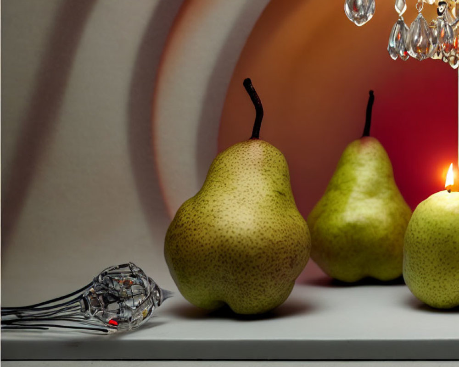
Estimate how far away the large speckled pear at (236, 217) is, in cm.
58.2
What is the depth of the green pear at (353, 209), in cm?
66.9
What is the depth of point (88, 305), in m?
0.57
